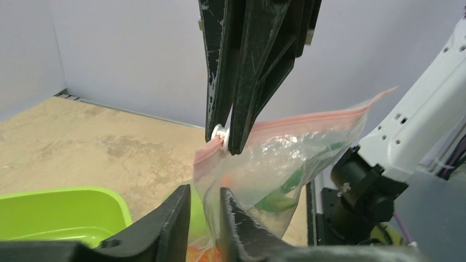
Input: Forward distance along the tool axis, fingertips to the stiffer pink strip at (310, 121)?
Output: 2.1 in
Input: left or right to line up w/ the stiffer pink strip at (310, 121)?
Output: right
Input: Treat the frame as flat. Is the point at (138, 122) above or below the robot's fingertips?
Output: above
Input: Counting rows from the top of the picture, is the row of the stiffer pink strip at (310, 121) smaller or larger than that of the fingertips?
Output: smaller
